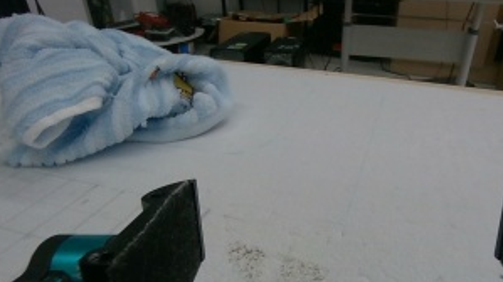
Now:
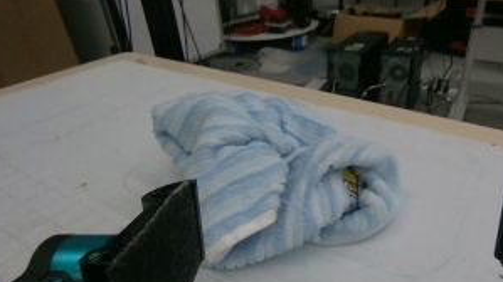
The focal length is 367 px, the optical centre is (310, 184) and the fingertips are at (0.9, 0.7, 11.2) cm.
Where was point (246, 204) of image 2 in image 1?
[68, 93]
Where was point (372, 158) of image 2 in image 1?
[201, 65]
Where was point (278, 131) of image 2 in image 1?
[114, 55]
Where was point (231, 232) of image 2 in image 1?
[50, 114]
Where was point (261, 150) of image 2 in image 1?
[86, 54]
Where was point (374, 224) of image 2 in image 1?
[204, 116]
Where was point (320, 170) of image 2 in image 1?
[147, 70]
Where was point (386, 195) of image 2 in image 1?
[214, 94]
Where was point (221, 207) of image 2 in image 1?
[39, 95]
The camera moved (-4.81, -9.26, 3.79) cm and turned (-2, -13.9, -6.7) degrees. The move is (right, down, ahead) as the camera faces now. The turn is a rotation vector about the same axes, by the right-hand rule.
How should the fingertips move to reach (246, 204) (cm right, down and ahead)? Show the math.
Match in image 1: (68, 93)
Lens distortion: small
Without the rotation = (68, 93) rotated by (2, 13.9, 6.7) degrees = (189, 70)
Disparity in y = 70 − 204 = -134 px
Pixels from centre = 70 − 184 = -114 px
Depth = (focal length × move down − pixels from centre × move ahead) ÷ disparity = (367 × (-9.26) − (-114) × 3.79) ÷ (-134) = (-3398.42 − (-432.06)) ÷ (-134) = -2966.36 ÷ (-134) = 22.1 cm
Right of the camera = (x − centre x) × depth ÷ focal length = (246 − 310) × 22.1 ÷ 367 = -3.9 cm
Down from the camera = (y − centre y) × depth ÷ focal length = (204 − 184) × 22.1 ÷ 367 = 1.2 cm
From the fingertips = (right, down, depth) − fingertips = (-3.9, 1.2, 22.1) − (0.9, 0.7, 11.2) = (-4.8, 0.5, 10.9) cm
Is that point where the fingertips would close? no
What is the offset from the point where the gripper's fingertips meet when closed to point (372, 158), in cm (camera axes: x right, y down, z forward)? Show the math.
Match in image 1: (201, 65)
Lens distortion: small
Without the rotation = (201, 65) rotated by (2, 13.9, 6.7) degrees = (307, 49)
Disparity in y = 49 − 158 = -109 px
Pixels from centre = 49 − 184 = -135 px
Depth = (focal length × move down − pixels from centre × move ahead) ÷ disparity = (367 × (-9.26) − (-135) × 3.79) ÷ (-109) = (-3398.42 − (-511.65)) ÷ (-109) = -2886.77 ÷ (-109) = 26.5 cm
Right of the camera = (x − centre x) × depth ÷ focal length = (372 − 310) × 26.5 ÷ 367 = 4.5 cm
Down from the camera = (y − centre y) × depth ÷ focal length = (158 − 184) × 26.5 ÷ 367 = -1.9 cm
From the fingertips = (right, down, depth) − fingertips = (4.5, -1.9, 26.5) − (0.9, 0.7, 11.2) = (3.6, -2.6, 15.3) cm
Is that point where the fingertips would close? no
